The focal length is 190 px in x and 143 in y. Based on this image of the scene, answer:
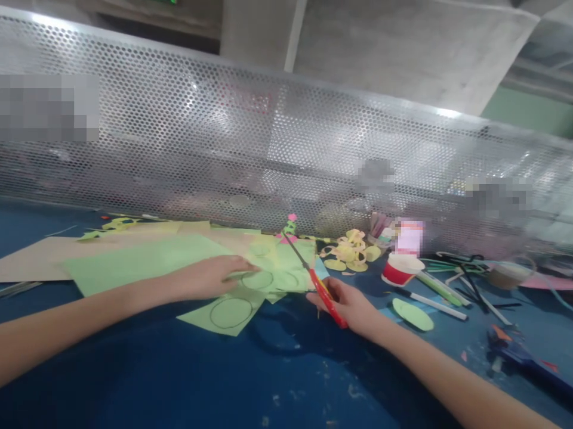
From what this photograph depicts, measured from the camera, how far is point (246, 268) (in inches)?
12.67

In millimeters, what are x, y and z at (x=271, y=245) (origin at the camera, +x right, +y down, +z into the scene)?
(-36, 104, 479)

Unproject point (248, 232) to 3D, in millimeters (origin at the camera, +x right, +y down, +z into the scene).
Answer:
(-100, 66, 532)

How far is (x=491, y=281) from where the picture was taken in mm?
451

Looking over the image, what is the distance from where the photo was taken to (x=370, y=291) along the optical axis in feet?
1.168

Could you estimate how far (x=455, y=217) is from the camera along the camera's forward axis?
3.072 ft

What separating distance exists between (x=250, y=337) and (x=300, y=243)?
29.8 centimetres

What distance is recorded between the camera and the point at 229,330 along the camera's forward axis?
248 mm

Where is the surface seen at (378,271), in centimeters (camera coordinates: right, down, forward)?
(22.4, 18.4, 43.2)

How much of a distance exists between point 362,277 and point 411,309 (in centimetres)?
11.1

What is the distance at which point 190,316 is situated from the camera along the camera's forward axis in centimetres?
26.6

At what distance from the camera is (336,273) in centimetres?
40.4

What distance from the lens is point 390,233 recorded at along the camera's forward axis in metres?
0.478

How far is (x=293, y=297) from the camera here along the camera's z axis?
0.321m
